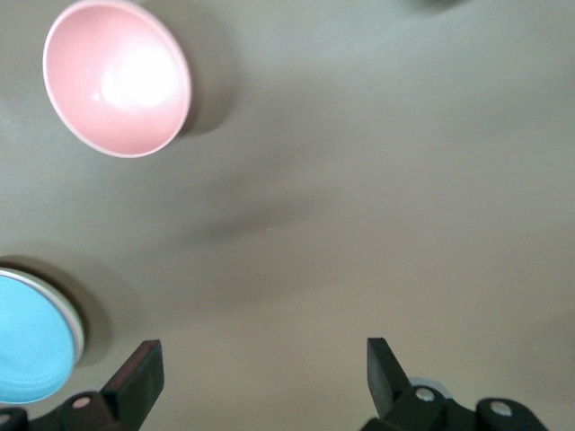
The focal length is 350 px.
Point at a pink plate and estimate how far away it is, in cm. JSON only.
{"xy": [119, 85], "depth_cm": 36.3}
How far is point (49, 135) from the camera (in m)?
0.401
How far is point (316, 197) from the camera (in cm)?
40.8
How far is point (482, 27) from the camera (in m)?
0.328
